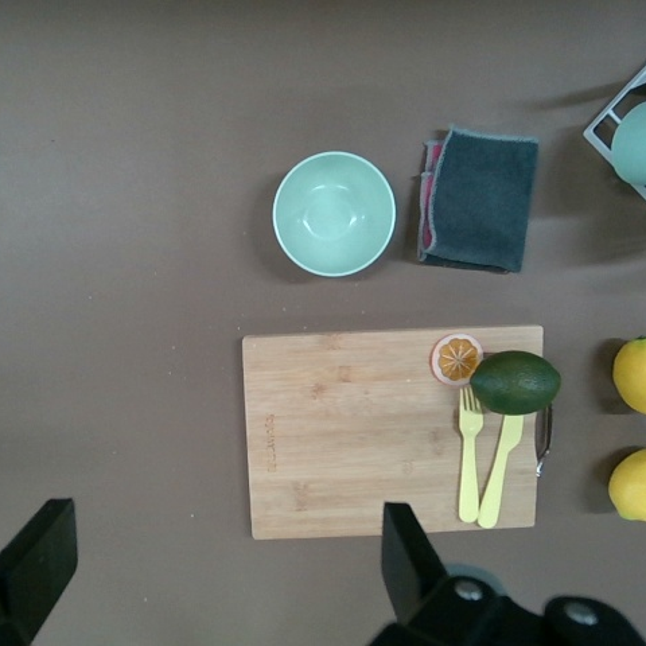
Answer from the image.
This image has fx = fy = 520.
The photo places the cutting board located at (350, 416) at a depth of 0.581 m.
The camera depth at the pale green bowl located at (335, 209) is 0.546 m.
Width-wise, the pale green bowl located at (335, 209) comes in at 0.119 m.
